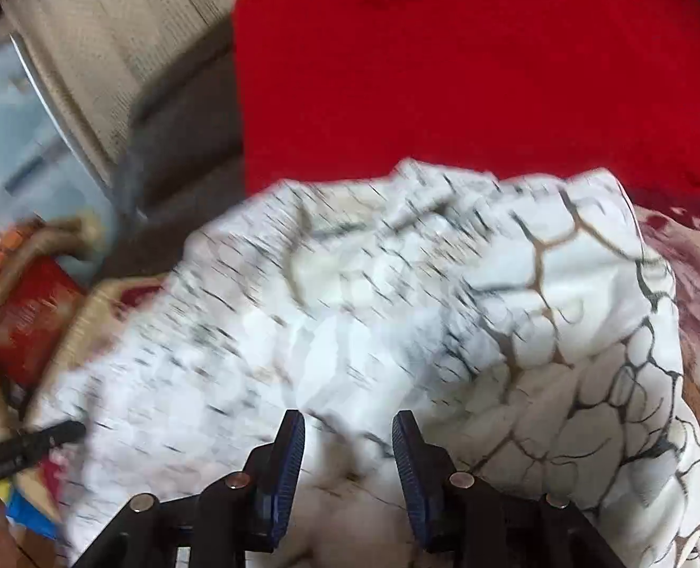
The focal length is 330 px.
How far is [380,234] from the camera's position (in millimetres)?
240

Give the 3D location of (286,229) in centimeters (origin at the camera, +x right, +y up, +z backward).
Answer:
(-6.2, 5.4, -31.2)

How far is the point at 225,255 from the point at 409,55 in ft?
1.084

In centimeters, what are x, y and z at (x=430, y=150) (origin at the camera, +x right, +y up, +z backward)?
(9.0, 15.3, -34.0)

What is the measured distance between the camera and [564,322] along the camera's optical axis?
96mm

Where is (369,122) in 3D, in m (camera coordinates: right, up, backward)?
(0.024, 0.202, -0.369)

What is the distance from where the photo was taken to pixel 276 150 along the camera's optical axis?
43.2 cm

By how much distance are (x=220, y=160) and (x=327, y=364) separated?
0.499 m

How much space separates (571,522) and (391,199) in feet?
0.819

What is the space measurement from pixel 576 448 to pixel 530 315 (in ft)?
0.175

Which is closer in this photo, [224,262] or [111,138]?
[224,262]

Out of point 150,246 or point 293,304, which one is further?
point 150,246

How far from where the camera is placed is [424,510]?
0.063 meters

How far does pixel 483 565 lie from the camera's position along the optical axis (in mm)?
40

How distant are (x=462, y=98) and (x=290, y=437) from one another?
375mm

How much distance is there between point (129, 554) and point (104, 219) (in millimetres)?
1009

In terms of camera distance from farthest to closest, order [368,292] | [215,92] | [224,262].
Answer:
[215,92] > [224,262] > [368,292]

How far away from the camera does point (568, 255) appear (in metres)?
0.099

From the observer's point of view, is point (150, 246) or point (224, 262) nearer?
point (224, 262)

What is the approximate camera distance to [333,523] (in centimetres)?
8.9

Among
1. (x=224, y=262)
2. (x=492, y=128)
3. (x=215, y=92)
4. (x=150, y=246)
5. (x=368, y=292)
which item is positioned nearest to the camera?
(x=368, y=292)

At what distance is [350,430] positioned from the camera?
136mm

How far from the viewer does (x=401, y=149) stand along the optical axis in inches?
13.97
